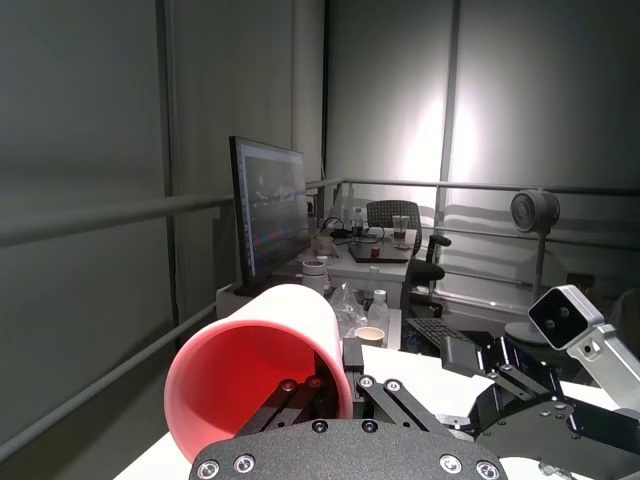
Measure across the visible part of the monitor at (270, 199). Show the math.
Real size ≈ 35.5 cm
Edge pixels: (266, 145), (276, 268)
Size in pixels = sqrt((276 - 266)^2 + (268 - 145)^2) = 123 px
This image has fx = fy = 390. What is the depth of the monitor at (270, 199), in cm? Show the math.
Depth = focal length * real size / size in pixels = 390 * 35.5 / 123 = 112.6 cm
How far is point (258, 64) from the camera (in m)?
1.815
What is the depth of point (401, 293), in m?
1.411
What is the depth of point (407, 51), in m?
2.788
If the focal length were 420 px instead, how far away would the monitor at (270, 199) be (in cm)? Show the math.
Depth = focal length * real size / size in pixels = 420 * 35.5 / 123 = 121.2 cm
